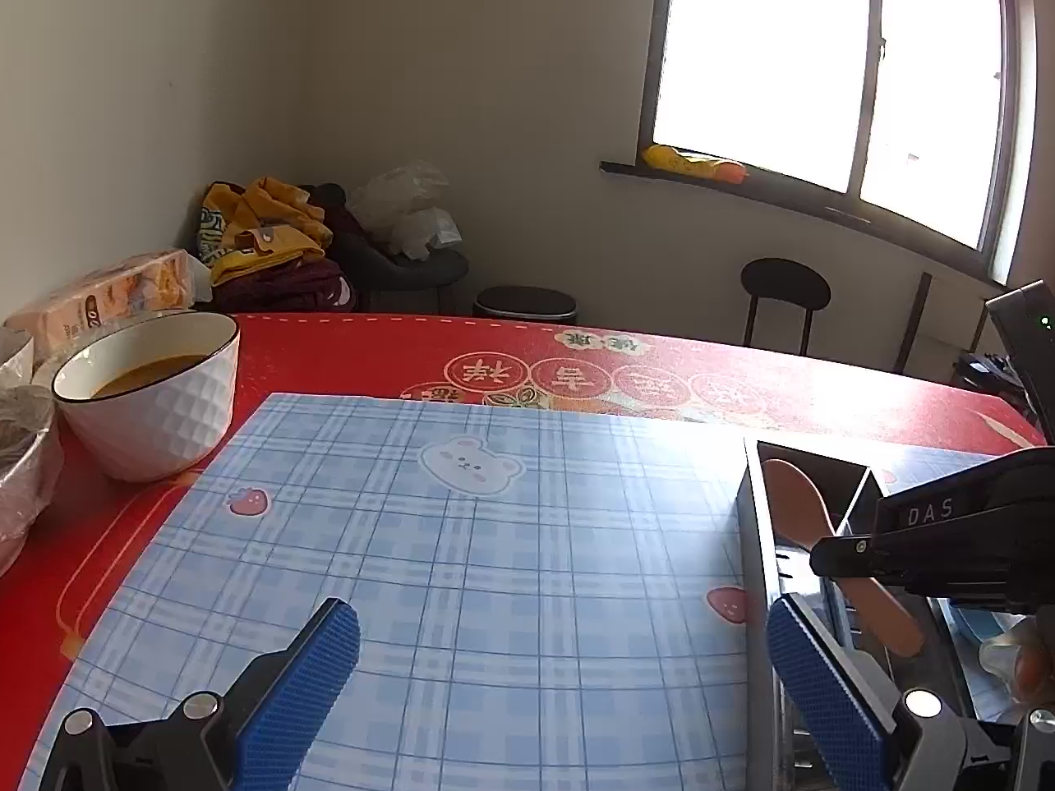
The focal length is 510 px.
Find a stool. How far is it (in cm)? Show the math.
Location: (501, 302)
Endpoints: (476, 299), (576, 307)
Span in the image = √((576 − 476)² + (307 − 299)²) = 100 px
Actual span ≈ 22.7 cm
Distance from the camera = focal length × actual span / span in the image = 510 × 22.7 / 100 = 115.8 cm
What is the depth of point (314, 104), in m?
0.923
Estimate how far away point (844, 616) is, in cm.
22.2
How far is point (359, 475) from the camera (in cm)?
28.8
